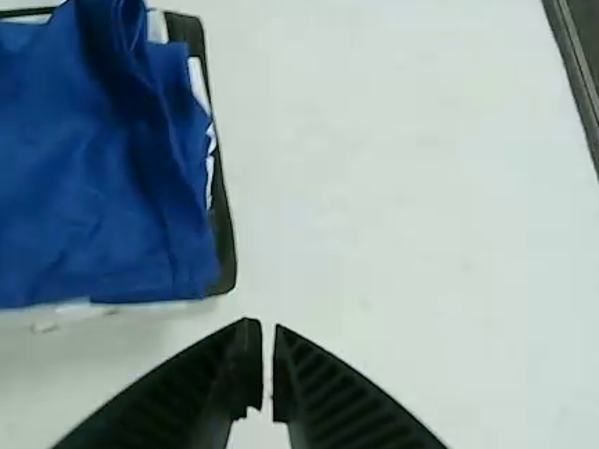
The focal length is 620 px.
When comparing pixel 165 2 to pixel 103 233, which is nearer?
pixel 103 233

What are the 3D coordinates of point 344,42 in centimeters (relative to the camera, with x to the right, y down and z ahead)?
(2.7, -10.8, 37.5)

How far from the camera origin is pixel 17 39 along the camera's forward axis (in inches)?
10.98

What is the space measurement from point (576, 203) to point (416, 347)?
5.84 inches

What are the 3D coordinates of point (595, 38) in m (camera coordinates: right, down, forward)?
(0.692, -0.435, 1.491)

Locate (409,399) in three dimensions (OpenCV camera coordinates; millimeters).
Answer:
(60, 96, 339)

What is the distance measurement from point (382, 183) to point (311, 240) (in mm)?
56

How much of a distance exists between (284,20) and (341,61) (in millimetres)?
40

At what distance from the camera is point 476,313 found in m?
0.363

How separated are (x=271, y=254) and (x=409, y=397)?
10.9 cm

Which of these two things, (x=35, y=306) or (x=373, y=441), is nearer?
(x=373, y=441)

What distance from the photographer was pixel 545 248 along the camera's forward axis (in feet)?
1.270

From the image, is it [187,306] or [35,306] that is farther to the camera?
[187,306]

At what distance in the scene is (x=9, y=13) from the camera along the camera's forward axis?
12.50 inches

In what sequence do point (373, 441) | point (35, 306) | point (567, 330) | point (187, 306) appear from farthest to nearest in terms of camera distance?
1. point (567, 330)
2. point (187, 306)
3. point (35, 306)
4. point (373, 441)

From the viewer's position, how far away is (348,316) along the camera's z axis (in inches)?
13.33

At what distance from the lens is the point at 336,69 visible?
1.212ft

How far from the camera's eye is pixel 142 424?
0.098m

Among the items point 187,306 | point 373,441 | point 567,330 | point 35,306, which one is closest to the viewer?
point 373,441

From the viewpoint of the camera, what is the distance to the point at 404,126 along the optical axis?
375 millimetres

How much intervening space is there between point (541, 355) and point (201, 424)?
31.7 cm

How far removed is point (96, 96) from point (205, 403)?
8.31 inches

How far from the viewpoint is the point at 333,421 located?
10.0cm
